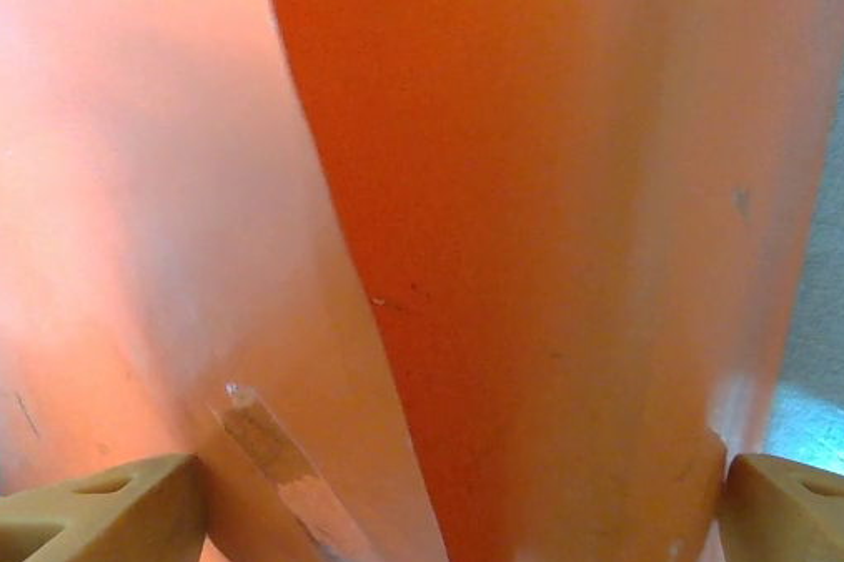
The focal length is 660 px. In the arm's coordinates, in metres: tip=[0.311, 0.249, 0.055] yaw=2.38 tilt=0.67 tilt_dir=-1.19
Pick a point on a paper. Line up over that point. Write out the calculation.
Paper: at (531, 187)
Spot straight below the gripper: (465, 485)
Gap right in the image: about 0.019 m
Gap up in the image: about 0.046 m
Image right, in the arm's axes = (cos(yaw), sin(yaw)) = (cos(2.38), sin(2.38)) = (-0.724, 0.690)
Image up, in the arm's axes = (-sin(yaw), cos(yaw)) = (-0.690, -0.724)
Move = gap right * image right + gap up * image up = 0.019 * (-0.724, 0.690) + 0.046 * (-0.690, -0.724) = (-0.045, -0.020) m
Goal = tip + move = (0.311, 0.249) + (-0.045, -0.020) = (0.266, 0.229) m
Distance to move = sqrt((-0.045)^2 + (-0.020)^2) = 0.049 m
Lined up already (within 0.02 m)? 0.049 >= 0.02, so no
